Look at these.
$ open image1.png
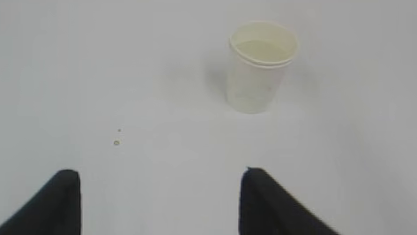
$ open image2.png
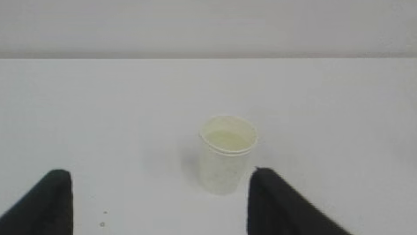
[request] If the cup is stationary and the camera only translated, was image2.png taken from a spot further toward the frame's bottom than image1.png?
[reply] No.
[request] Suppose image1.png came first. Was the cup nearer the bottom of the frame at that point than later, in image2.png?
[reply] No.
